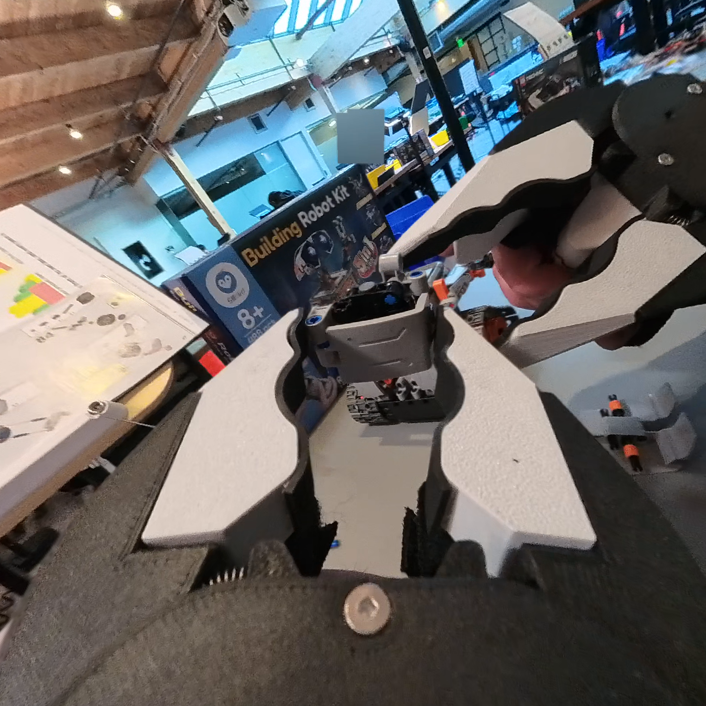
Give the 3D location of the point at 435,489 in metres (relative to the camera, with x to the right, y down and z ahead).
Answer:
(0.016, 0.026, 0.072)

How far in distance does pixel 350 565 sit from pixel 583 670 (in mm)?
260

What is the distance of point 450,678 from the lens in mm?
43

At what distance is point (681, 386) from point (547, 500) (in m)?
0.258

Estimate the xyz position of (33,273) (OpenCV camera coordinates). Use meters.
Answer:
(-0.314, -0.079, 0.384)

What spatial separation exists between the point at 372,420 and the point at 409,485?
0.297ft

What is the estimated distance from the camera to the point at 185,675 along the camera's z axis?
45 millimetres

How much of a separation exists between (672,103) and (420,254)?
0.123m

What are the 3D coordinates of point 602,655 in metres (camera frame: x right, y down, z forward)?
(0.030, 0.036, 0.044)

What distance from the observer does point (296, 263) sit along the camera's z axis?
446 millimetres

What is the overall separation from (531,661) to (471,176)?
0.152 meters

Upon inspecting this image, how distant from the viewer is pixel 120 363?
13.23 inches

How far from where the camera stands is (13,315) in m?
0.356

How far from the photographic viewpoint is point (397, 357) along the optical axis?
0.129m

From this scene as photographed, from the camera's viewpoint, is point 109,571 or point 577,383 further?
point 577,383

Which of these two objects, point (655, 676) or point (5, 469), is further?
point (5, 469)

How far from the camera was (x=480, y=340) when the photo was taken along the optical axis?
0.357 feet

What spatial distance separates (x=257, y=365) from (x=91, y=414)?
0.845 ft

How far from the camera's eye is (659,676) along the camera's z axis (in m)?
0.045

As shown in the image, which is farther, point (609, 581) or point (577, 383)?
point (577, 383)

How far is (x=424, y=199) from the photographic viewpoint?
75.1 centimetres
